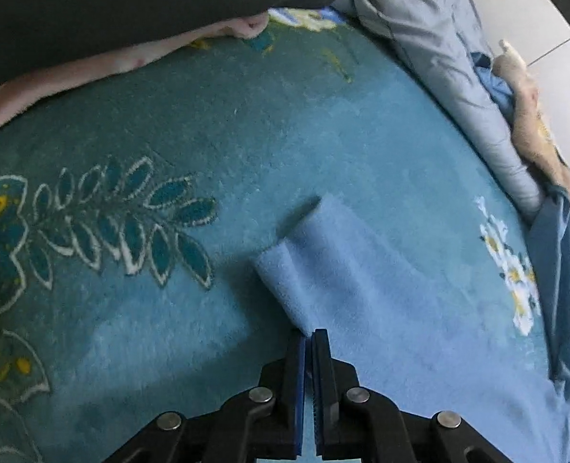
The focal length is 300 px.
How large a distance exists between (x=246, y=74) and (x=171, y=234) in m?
0.131

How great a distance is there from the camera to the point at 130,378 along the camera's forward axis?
9.3cm

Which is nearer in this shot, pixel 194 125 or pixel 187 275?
pixel 187 275

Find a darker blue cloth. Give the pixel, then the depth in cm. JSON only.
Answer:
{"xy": [553, 267], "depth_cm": 29.0}

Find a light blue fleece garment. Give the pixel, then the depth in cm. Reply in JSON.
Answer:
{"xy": [395, 305], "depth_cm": 16.3}

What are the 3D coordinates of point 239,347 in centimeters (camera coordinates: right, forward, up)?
(-2.0, 11.9, -5.0)

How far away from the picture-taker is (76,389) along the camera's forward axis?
0.081m

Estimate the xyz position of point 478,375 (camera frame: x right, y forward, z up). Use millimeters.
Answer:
(165, 188, -120)

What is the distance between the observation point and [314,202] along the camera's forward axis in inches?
6.63

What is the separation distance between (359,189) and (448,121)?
238 mm

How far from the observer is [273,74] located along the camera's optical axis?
200 mm

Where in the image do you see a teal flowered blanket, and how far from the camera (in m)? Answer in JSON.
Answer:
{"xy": [131, 162], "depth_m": 0.128}

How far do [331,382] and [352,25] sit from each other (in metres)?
0.397

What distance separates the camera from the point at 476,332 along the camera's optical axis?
0.203 metres

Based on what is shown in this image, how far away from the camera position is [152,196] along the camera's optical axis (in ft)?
0.416

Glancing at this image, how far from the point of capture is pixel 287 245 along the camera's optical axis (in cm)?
14.8

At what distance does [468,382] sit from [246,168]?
23.0 cm

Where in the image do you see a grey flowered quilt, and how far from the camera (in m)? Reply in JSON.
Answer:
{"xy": [433, 47], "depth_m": 0.280}

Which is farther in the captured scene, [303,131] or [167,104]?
[303,131]

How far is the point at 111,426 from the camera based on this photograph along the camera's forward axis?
0.081 m
